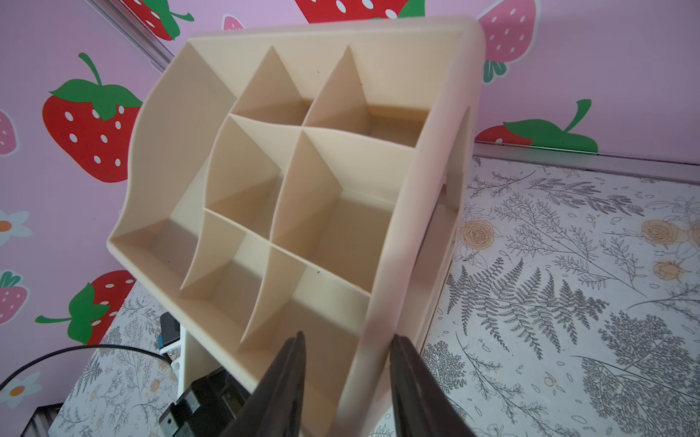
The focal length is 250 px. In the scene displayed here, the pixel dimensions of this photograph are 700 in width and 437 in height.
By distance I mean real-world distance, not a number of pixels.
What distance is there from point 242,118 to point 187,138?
87 mm

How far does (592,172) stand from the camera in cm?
30.8

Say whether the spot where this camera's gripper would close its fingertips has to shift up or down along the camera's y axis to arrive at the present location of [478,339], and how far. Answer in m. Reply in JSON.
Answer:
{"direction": "down", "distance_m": 0.086}

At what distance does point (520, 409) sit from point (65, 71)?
83.5 centimetres

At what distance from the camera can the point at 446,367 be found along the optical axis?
0.289 m

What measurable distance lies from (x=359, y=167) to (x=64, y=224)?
0.671 meters

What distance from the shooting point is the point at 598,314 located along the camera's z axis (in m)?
0.258

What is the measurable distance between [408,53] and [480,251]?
27.9 cm

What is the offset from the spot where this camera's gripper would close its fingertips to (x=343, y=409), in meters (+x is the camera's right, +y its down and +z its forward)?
(-0.001, 0.016, -0.005)

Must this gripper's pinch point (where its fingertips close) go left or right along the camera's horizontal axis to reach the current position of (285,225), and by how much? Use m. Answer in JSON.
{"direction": "left", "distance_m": 0.032}

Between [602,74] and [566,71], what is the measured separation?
0.032 m

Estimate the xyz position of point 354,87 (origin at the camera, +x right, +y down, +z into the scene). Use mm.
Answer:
(5, -67, 139)

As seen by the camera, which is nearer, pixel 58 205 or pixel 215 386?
pixel 215 386

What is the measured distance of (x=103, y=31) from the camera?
47.2 cm

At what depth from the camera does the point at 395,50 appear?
0.382 ft

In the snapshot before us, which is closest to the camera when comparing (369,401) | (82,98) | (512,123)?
(369,401)

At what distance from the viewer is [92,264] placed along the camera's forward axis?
0.535m

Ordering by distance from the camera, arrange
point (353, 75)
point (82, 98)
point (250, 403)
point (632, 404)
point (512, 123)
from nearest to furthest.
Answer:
point (250, 403)
point (353, 75)
point (632, 404)
point (512, 123)
point (82, 98)

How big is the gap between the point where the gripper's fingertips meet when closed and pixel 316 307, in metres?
0.048

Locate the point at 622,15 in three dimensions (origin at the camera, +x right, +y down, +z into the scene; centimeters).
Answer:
(24.1, -16.0, 21.2)

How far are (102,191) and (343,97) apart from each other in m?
0.646

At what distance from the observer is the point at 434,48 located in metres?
0.107

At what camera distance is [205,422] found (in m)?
0.182

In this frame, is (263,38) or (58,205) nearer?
(263,38)

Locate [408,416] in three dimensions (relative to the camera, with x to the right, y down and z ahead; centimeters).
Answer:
(1.8, 5.4, 7.0)

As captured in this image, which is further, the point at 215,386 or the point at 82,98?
the point at 82,98

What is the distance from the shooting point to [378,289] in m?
0.082
